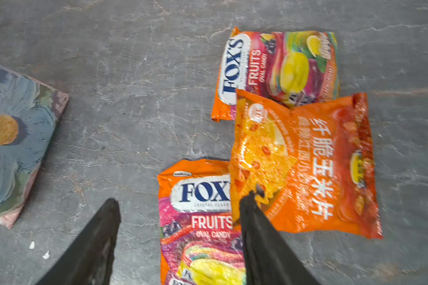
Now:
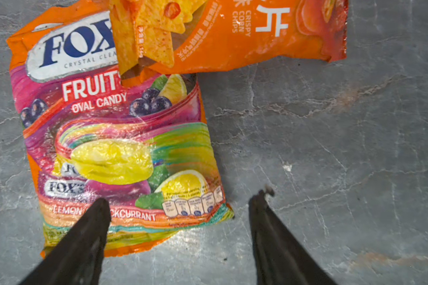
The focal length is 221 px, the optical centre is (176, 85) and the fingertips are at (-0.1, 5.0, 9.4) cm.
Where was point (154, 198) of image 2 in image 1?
out of view
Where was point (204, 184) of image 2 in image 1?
out of view
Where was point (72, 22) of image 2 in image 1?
[199, 177]
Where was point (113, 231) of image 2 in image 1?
out of view
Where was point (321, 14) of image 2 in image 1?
[354, 210]
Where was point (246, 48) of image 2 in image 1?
[305, 221]
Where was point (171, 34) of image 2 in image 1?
[260, 203]
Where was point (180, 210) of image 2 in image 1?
out of view
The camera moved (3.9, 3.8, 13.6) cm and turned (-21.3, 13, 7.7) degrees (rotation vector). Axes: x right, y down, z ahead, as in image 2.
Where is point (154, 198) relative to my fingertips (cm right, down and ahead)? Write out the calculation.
In image 1: out of view, so can't triangulate
Estimated depth: about 13.7 cm
Right of the camera: about -1.4 cm
Down from the camera: about 6.6 cm
Offset = (right, down, depth) - fingertips = (-1.4, 6.6, 13.7) - (-0.1, 5.0, 9.4) = (-1.3, 1.6, 4.3) cm
If I closed now, would that point be between the fingertips? no
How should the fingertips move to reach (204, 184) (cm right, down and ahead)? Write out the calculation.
In image 1: out of view, so can't triangulate
Estimated depth: about 13.4 cm
Right of the camera: about 1.7 cm
Down from the camera: about 5.6 cm
Offset = (right, down, depth) - fingertips = (1.7, 5.6, 13.4) - (-0.1, 5.0, 9.4) = (1.8, 0.6, 4.0) cm
If I closed now, would that point be between the fingertips? no
